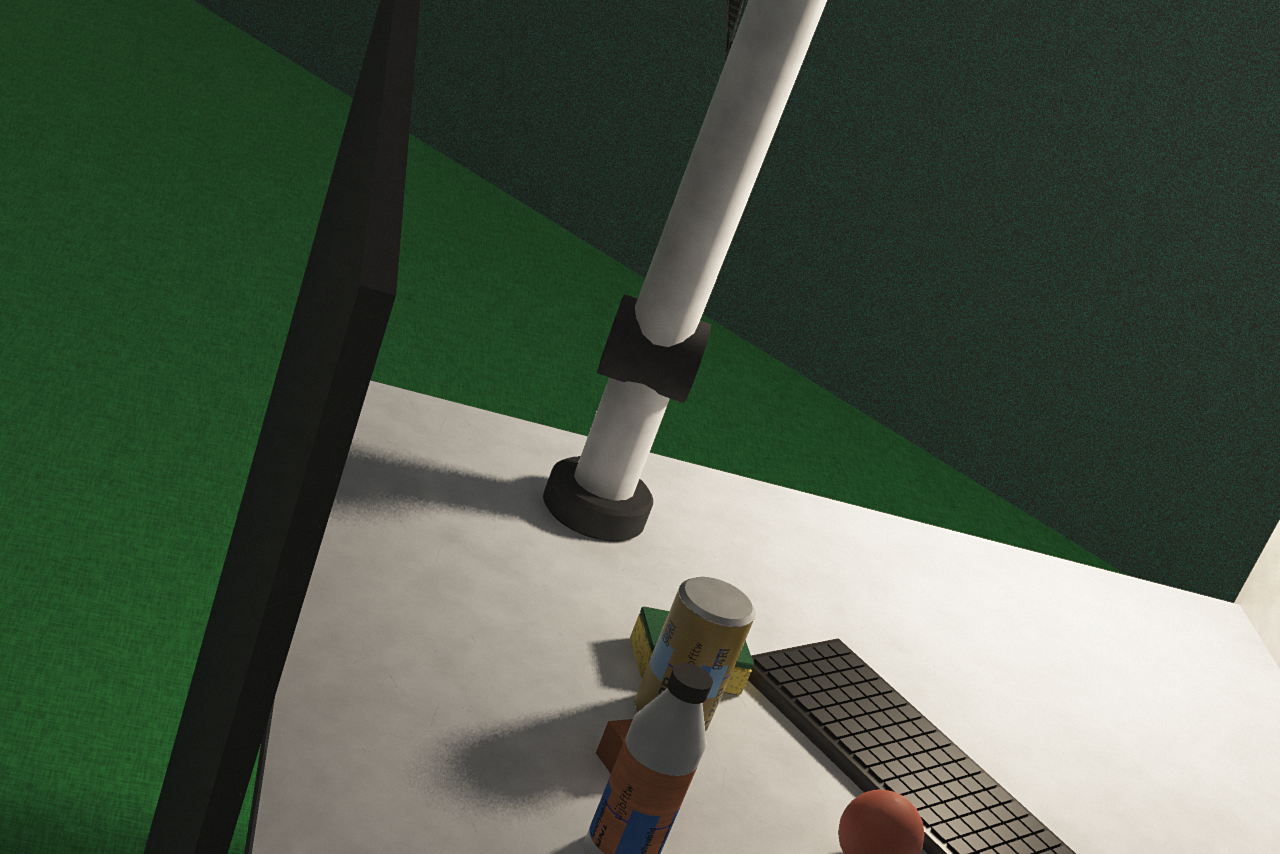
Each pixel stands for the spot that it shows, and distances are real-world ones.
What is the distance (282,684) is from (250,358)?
2093 millimetres

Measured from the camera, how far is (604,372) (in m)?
1.810

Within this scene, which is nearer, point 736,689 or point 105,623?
point 736,689

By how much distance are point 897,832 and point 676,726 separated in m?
0.230

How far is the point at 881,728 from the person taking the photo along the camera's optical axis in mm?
1709

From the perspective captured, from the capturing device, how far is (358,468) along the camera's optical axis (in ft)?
6.015

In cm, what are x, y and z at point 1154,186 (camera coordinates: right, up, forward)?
(98.2, 45.9, 376.3)

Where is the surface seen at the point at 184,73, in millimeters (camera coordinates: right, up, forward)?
(-1079, 838, 4670)

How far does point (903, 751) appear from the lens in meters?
1.682

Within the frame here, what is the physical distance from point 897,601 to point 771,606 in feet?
0.522

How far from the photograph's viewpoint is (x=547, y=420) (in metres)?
3.705

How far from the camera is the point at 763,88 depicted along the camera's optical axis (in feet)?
5.341

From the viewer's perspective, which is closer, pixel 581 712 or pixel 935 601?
pixel 581 712

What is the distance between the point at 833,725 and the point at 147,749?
1.168 meters

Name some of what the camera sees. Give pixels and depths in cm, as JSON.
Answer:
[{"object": "bottle", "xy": [653, 769], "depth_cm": 139.5}]

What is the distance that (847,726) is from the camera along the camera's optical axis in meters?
1.688

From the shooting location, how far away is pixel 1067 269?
389.7 centimetres

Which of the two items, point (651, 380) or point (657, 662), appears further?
point (651, 380)
